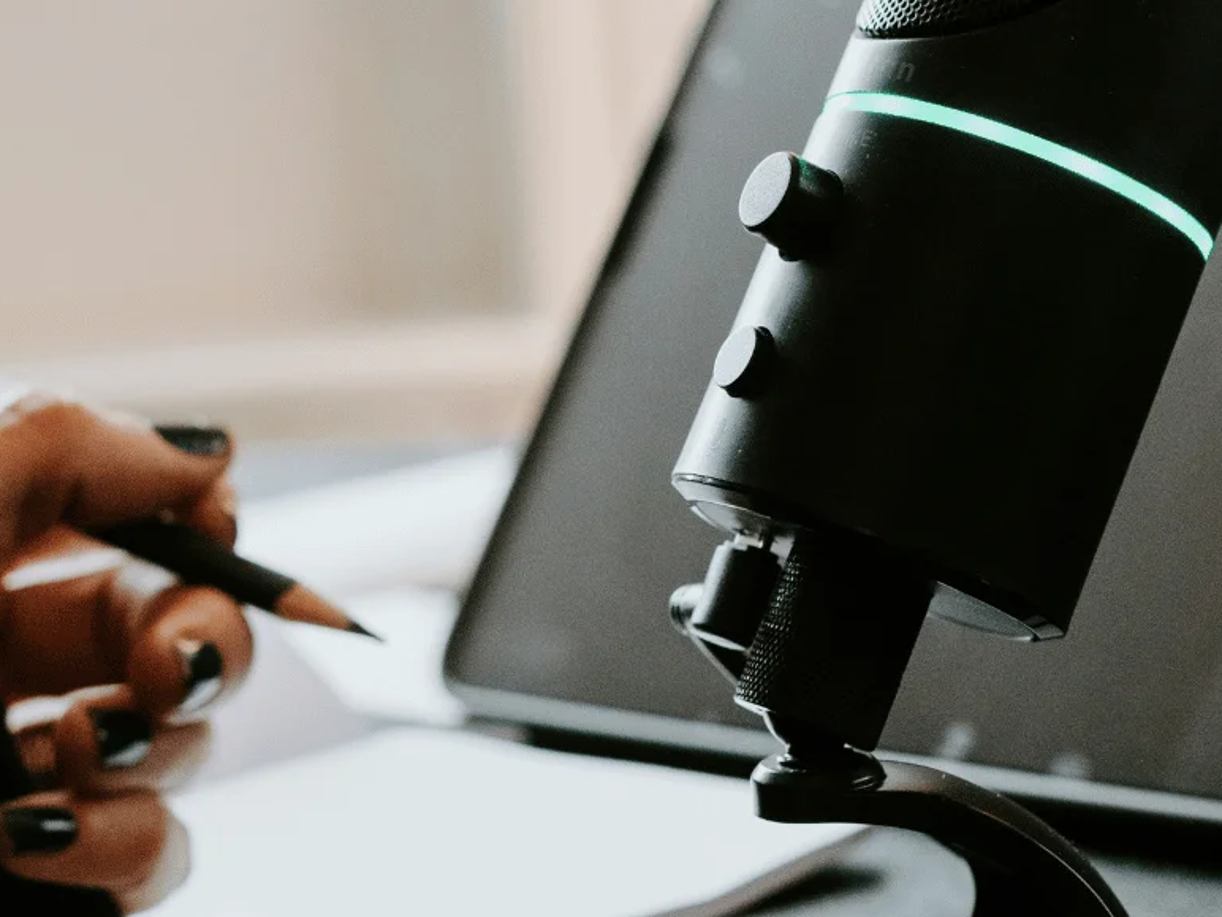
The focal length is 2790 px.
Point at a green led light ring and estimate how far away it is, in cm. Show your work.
Location: (1034, 151)
Edges: (841, 94), (1213, 238)
Size in the image = √((1213 − 841)² + (238 − 94)²) = 399 px
True size ≈ 5.1 cm
Depth = focal length × true size / size in the image = 2790 × 5.1 / 399 = 35.7 cm
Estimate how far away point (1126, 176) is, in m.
0.357
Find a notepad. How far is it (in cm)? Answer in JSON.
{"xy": [363, 913], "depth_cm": 46.2}
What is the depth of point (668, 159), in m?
0.538
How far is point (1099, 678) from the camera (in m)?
0.451
